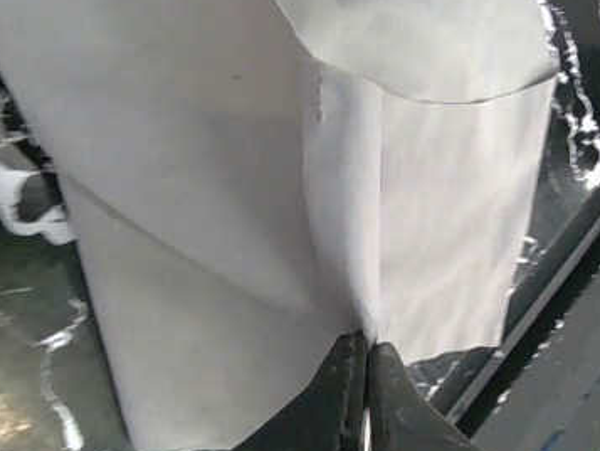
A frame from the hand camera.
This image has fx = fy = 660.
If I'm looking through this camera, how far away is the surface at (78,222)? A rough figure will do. 8 inches
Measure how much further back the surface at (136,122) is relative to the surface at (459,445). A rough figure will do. 4 inches
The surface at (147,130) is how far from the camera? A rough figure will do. 7 inches
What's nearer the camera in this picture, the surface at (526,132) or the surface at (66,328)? the surface at (66,328)
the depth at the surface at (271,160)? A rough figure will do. 6 inches
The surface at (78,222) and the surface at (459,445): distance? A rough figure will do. 6 inches
